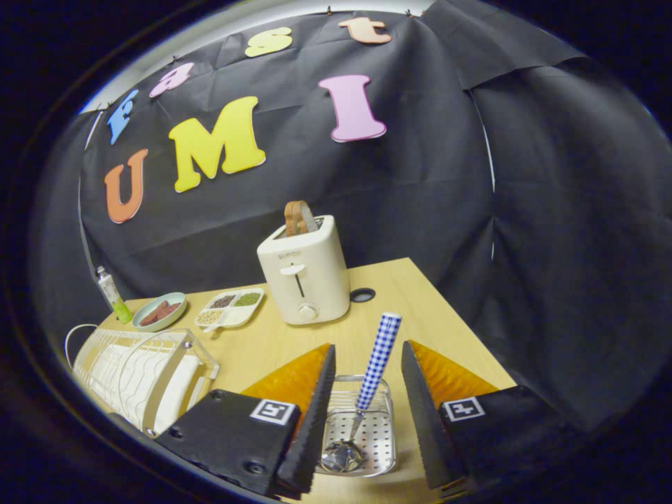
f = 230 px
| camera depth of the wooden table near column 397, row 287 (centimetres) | 43.2 |
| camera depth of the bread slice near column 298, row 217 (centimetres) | 39.0 |
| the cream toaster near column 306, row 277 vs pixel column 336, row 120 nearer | cream toaster near column 306, row 277 |
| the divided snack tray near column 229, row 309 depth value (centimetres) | 45.5 |
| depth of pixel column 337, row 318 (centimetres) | 37.4 |
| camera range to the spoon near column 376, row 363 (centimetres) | 11.4 |
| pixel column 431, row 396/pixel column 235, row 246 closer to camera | pixel column 431, row 396 |
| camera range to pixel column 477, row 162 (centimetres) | 56.4 |
